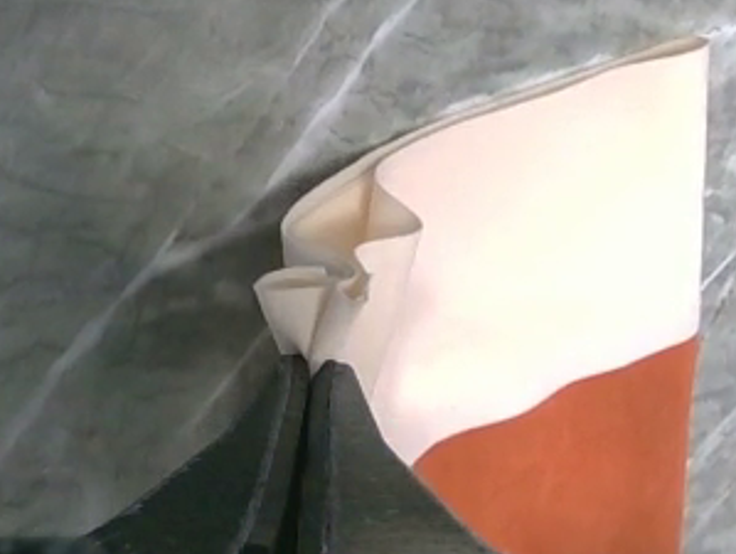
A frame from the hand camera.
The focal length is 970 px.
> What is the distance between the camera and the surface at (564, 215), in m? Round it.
0.22m
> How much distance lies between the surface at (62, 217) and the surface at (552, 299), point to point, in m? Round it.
0.12m
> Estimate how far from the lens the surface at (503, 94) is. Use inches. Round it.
8in
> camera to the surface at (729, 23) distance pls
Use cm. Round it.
22cm
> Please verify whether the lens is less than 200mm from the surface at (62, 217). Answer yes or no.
Yes
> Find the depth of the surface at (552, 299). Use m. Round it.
0.23m
